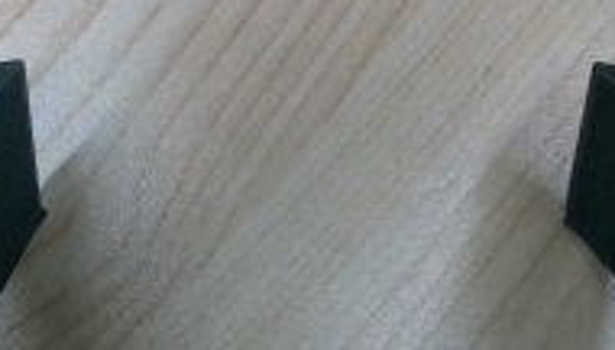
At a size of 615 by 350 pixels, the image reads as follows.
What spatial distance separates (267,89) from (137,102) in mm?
21

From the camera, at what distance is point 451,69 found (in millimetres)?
115

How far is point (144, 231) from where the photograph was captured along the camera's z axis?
10.2cm

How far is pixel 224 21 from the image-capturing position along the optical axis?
0.377 ft

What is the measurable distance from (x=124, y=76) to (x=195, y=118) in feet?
0.04

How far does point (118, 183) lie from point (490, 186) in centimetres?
5.6

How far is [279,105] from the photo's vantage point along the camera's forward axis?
110 mm

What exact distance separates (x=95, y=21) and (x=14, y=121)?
3.5 centimetres

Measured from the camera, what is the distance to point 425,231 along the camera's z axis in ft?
0.35

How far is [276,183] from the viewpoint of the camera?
10.6 centimetres

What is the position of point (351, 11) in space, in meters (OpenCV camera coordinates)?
(0.007, -0.028, 0.117)

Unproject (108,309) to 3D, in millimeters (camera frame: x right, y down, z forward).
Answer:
(-28, 18, 98)

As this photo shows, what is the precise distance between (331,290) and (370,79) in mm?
34

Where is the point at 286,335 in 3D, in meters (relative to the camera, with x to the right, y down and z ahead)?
(-0.003, 0.022, 0.099)

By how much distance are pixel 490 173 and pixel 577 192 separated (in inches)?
0.49

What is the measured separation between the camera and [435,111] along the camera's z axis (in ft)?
0.37

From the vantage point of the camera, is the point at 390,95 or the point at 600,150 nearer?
the point at 600,150

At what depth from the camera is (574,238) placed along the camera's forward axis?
0.351ft

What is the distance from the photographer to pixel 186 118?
0.11 metres
